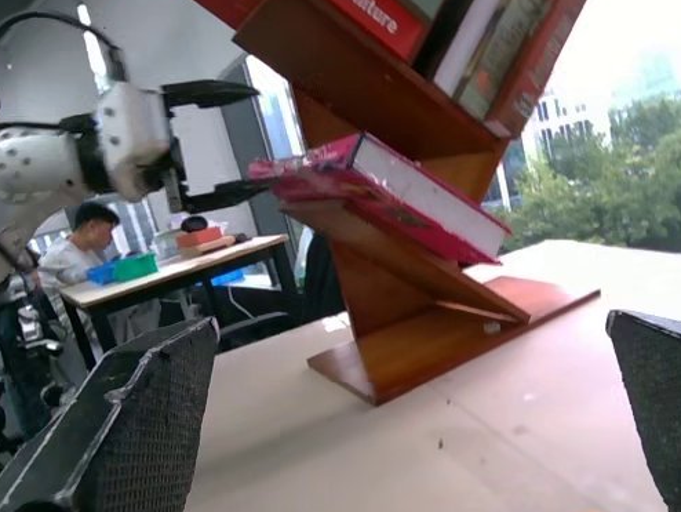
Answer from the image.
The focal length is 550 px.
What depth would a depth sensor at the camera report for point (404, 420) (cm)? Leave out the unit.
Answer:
41
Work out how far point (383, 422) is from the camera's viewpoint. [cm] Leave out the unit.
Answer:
41
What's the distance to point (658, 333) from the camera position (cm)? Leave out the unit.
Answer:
8
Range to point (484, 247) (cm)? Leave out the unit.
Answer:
42
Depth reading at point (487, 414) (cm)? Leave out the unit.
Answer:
38
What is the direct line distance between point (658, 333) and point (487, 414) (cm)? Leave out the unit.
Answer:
32
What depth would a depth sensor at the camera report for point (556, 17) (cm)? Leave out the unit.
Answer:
43
